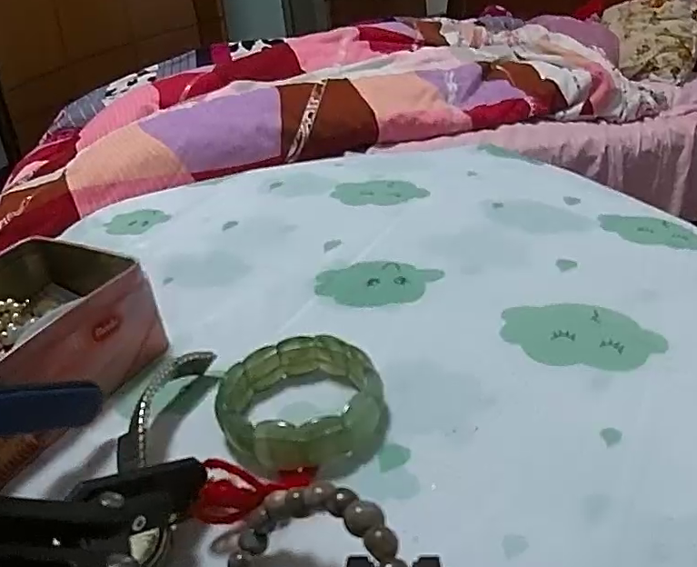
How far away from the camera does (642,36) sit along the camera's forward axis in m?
1.404

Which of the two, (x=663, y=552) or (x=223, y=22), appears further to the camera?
(x=223, y=22)

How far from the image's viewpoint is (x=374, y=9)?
3278mm

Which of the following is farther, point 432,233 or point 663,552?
point 432,233

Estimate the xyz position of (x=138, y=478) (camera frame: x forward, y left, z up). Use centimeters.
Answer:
(15.3, 6.5, -5.6)

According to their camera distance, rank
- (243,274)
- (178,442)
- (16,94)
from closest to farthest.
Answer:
(178,442) → (243,274) → (16,94)

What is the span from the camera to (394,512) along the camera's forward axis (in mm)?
160

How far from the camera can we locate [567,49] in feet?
4.244

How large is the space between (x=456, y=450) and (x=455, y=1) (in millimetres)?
2984

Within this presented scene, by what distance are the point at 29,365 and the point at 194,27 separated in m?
3.337

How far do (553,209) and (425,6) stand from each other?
3.607 m

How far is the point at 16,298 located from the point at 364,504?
31.5 cm

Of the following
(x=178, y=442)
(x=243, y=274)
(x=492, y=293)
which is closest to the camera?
(x=178, y=442)

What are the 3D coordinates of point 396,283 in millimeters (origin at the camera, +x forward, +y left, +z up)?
(281, -24, 0)

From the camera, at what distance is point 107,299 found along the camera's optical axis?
0.780ft

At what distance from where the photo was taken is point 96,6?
8.945ft

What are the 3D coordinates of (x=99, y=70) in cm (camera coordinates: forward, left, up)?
(290.2, 143.9, 134.0)

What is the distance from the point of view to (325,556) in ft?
0.490

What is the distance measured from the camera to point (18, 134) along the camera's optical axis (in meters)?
2.845

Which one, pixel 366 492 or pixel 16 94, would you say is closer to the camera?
pixel 366 492

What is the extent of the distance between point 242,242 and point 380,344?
0.156 meters

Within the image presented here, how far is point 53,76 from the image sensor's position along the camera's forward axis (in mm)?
2802

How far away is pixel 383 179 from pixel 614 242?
0.180m
